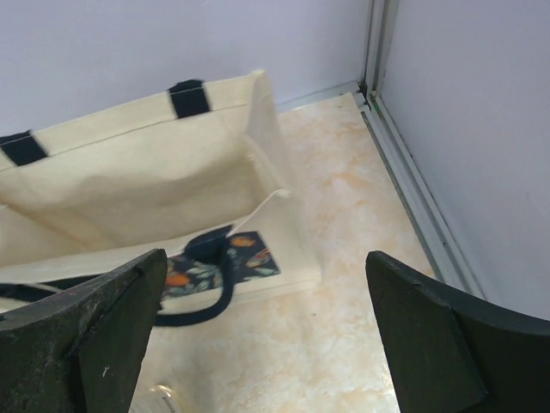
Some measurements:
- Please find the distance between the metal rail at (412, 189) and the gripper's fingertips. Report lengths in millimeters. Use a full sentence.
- The metal rail at (412, 189) lies roughly 446 millimeters from the fingertips.
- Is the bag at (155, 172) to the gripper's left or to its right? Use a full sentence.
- In the photo, the bag at (155, 172) is found to the left of the gripper.
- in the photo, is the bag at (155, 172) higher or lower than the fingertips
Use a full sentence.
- The bag at (155, 172) is higher in the photo.
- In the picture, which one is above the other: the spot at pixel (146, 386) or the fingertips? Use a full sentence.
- In the picture, the fingertips are above the spot at pixel (146, 386).
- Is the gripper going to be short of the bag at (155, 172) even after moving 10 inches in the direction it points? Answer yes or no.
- No
